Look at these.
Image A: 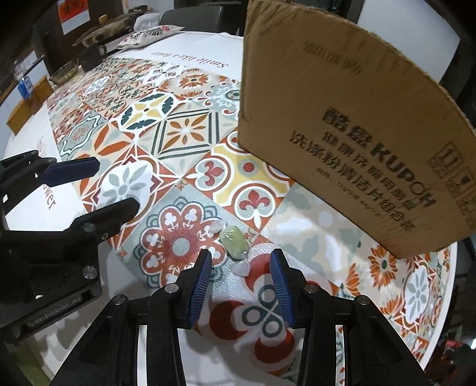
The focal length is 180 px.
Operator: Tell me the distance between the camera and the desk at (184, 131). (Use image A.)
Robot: About 19.8cm
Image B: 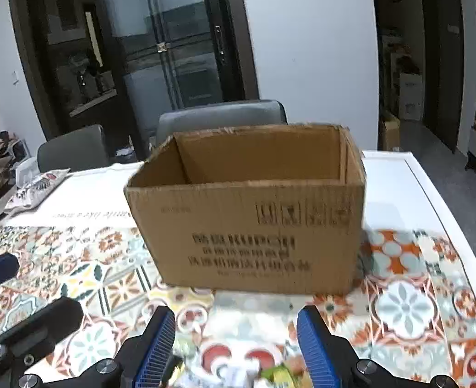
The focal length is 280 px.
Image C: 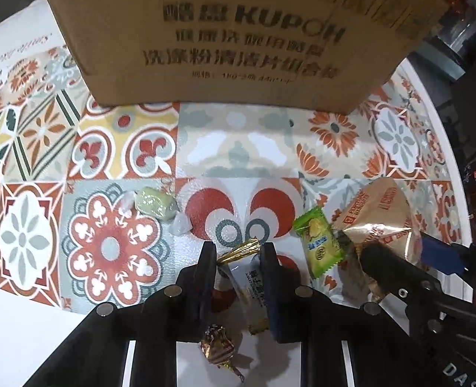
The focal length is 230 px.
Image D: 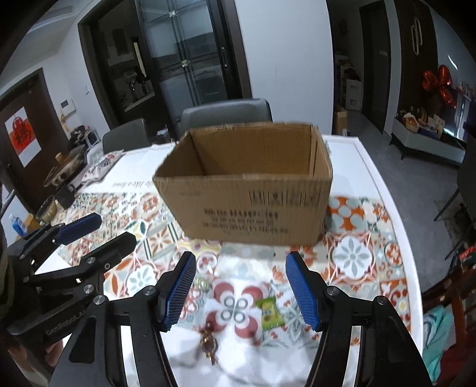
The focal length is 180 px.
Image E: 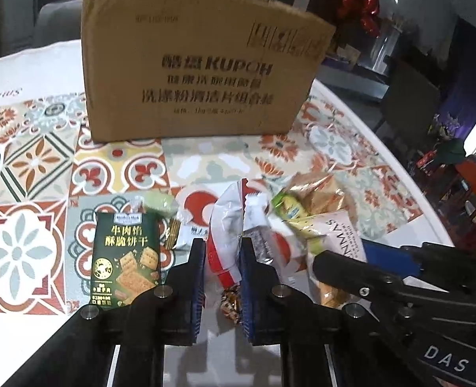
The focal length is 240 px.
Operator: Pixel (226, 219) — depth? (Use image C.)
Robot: About 15.2cm
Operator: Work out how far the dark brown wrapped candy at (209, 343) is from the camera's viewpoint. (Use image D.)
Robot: About 20.3cm
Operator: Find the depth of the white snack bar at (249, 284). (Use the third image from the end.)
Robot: About 11.9cm
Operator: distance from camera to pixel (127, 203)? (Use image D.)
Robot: About 45.9cm
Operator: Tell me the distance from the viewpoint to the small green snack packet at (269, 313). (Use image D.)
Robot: About 21.4cm
